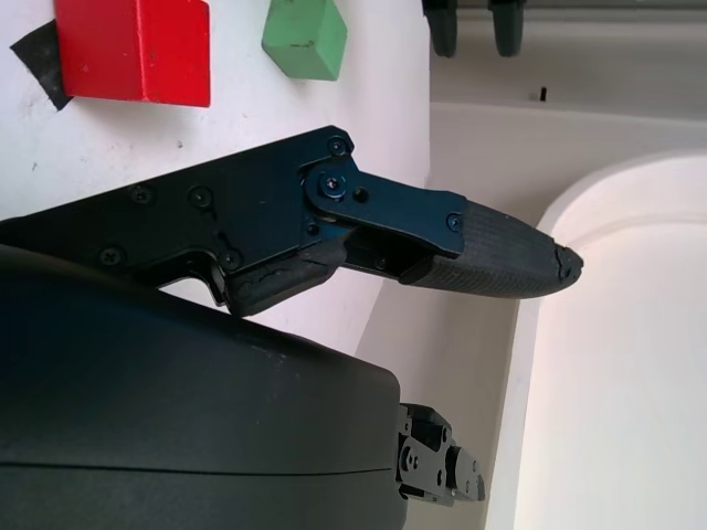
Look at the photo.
Checking: how far is pixel (493, 494) from my camera right now? Use centimeters.
57.0 cm
In terms of distance to the camera, which is greater: pixel (542, 186) or pixel (689, 64)?
pixel (689, 64)
Tell me the distance from the viewpoint to pixel (576, 211). Use centimeters.
96.3 cm
Say which is more distant from the camera: pixel (399, 78) or pixel (151, 165).
pixel (399, 78)
Camera distance of pixel (407, 165)? Use centimeters.
83.9 cm
Say how far pixel (407, 165) is from pixel (399, 78). Use centimeters.
18.3 cm
If I drew a straight line from pixel (542, 186) to pixel (576, 211), how long would it be? Use centimeters.
23.4 cm
